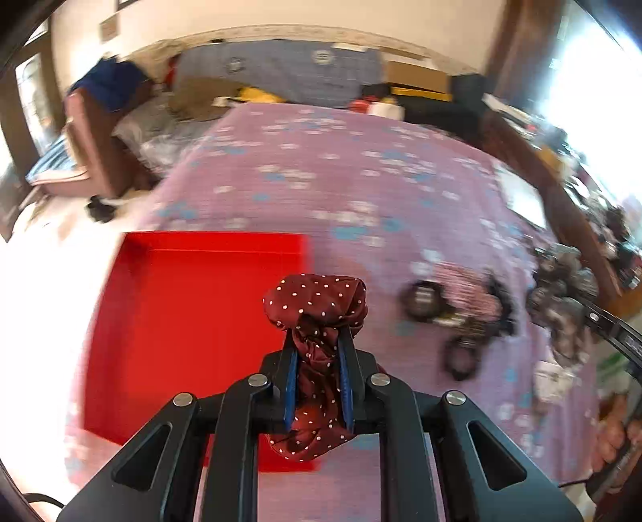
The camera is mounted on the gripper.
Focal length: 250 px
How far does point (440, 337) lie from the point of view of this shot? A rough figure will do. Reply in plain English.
Along the camera's viewing axis, point (440, 337) is 26 cm out.
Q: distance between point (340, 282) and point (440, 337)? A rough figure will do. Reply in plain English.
A string stretched from point (340, 282) to point (440, 337) would measure 21 cm.
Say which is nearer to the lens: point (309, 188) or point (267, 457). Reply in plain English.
In the depth comparison of point (309, 188) and point (267, 457), the closer one is point (267, 457).
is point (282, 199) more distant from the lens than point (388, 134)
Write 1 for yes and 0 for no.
0
